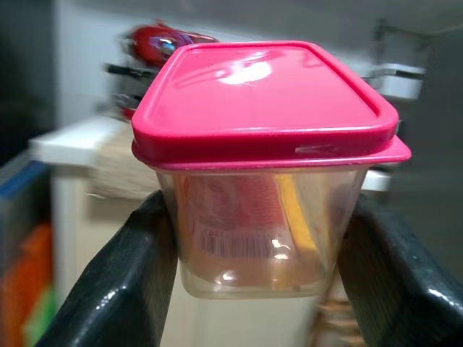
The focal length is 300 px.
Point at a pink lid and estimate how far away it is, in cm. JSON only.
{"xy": [249, 105], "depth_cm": 7.4}
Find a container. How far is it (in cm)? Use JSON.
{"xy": [261, 136], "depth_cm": 6.0}
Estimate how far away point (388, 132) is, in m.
0.062
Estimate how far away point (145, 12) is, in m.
0.915
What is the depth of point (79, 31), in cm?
89.9
